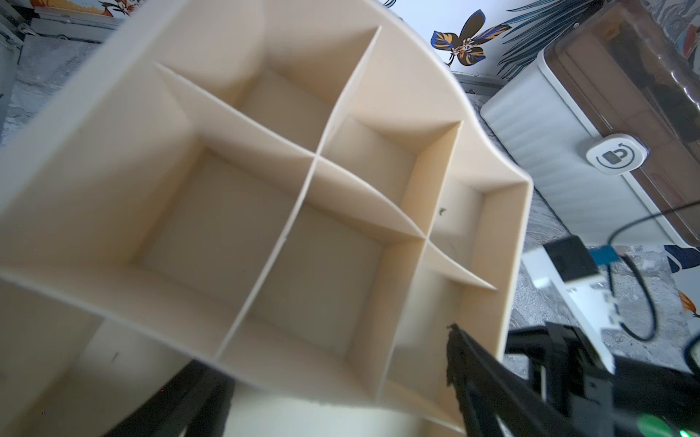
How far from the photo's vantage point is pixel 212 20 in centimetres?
9.0

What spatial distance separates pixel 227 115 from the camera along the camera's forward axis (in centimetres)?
8.7

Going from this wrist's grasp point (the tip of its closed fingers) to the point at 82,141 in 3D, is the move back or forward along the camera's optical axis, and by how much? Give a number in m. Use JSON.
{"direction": "back", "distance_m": 0.025}

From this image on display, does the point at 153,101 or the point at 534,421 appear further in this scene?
the point at 153,101

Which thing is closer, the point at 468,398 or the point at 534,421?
the point at 534,421

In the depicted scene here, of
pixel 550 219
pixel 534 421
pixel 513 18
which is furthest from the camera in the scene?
pixel 550 219

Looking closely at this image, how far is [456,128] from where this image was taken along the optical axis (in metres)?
0.123

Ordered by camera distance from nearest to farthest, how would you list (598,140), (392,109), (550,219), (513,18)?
1. (392,109)
2. (598,140)
3. (513,18)
4. (550,219)

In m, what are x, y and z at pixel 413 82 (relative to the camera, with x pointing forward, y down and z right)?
(0.114, -0.054, 0.032)

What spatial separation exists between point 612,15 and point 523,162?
8.27 inches

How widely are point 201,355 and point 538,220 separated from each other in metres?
0.551

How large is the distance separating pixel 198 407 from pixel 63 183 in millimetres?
72

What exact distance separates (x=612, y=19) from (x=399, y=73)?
0.371 m

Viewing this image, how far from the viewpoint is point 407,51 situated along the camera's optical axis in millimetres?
104

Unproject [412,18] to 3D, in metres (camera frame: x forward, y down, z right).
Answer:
(0.388, -0.280, 0.109)

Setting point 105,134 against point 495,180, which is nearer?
point 105,134

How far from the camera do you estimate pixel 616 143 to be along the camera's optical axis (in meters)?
0.319

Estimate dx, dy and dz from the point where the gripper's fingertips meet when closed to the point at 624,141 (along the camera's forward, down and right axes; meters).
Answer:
(0.217, -0.128, 0.359)

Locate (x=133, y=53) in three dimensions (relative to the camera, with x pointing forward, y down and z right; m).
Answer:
(0.073, -0.043, -0.063)

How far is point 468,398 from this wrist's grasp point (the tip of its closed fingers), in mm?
46

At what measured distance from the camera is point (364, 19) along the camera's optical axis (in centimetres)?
9.9

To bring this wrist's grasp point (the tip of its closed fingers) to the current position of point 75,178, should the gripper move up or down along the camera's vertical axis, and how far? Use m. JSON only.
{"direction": "up", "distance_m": 0.058}

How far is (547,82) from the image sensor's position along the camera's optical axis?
0.347 metres

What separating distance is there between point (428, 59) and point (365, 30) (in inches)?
1.13

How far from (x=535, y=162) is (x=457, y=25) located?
25.7 centimetres

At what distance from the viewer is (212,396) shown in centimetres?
7.9

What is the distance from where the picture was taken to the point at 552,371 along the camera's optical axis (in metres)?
0.205
